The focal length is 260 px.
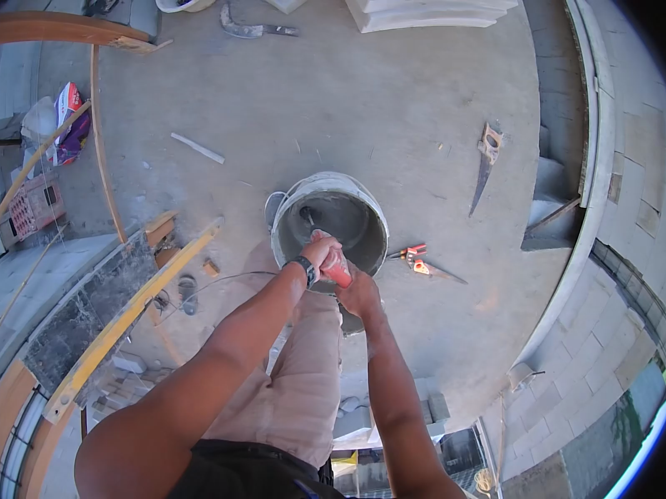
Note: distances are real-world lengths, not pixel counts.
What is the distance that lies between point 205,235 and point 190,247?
8.0cm

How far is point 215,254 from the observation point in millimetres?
1080

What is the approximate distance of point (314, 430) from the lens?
0.45m

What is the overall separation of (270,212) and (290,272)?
0.54 m

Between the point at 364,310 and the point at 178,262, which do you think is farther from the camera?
the point at 178,262

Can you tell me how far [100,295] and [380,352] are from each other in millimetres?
716

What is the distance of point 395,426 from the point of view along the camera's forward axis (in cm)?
34.4

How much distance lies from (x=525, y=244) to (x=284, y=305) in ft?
4.39

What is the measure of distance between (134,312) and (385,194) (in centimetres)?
95.8

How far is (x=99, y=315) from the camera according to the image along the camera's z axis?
45.1 centimetres

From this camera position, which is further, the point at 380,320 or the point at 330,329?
the point at 330,329

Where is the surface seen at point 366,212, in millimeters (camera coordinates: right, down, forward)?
(116, -124, 868)

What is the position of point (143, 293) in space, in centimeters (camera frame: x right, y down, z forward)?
(-51.8, 12.1, 55.6)

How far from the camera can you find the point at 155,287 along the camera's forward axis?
621mm

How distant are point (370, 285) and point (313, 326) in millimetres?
245

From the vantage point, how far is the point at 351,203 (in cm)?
85.9

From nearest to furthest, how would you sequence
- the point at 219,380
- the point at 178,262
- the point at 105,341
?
1. the point at 219,380
2. the point at 105,341
3. the point at 178,262

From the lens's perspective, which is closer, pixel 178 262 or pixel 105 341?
pixel 105 341

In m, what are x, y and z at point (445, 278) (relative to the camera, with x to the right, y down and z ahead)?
(0.568, 0.142, 1.196)

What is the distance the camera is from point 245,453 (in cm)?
32.4

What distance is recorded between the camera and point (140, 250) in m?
0.68

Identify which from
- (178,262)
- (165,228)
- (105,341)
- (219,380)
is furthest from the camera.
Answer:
(165,228)

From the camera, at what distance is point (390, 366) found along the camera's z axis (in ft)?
1.37
